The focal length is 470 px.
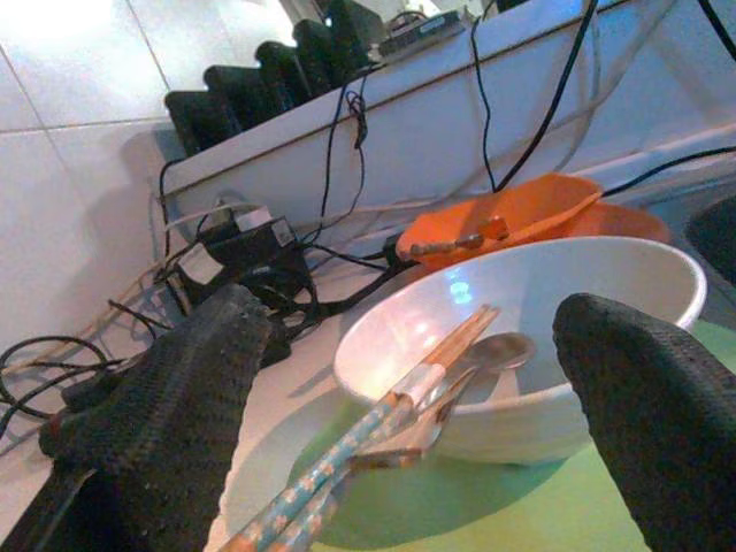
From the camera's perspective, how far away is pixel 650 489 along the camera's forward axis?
0.226 ft

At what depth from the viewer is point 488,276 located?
28.2 centimetres

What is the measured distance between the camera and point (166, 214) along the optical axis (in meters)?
0.73

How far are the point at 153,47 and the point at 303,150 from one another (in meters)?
0.41

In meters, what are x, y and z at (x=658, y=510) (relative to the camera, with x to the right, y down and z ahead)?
(0.042, 0.035, 0.067)

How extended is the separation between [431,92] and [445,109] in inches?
1.05

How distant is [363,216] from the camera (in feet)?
2.12

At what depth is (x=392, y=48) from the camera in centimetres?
51.5

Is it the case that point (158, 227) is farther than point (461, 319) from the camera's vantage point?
Yes

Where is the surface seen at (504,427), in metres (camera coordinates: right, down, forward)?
(0.044, 0.051, 0.153)

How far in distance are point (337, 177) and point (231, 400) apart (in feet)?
1.90

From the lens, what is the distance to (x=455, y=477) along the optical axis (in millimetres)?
202

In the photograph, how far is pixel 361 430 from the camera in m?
0.14

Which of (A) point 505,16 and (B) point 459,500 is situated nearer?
(B) point 459,500

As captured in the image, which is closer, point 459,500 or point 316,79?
point 459,500

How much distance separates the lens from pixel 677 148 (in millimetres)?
506

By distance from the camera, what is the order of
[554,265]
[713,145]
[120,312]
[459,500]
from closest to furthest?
[459,500]
[554,265]
[713,145]
[120,312]

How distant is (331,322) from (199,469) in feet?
1.41

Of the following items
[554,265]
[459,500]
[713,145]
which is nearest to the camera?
[459,500]

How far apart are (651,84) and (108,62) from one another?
0.76 m

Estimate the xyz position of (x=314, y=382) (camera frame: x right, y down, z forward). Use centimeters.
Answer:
(-4.7, 8.9, 38.1)

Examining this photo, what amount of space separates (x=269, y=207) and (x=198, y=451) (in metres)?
0.65

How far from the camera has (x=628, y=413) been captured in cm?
7.4
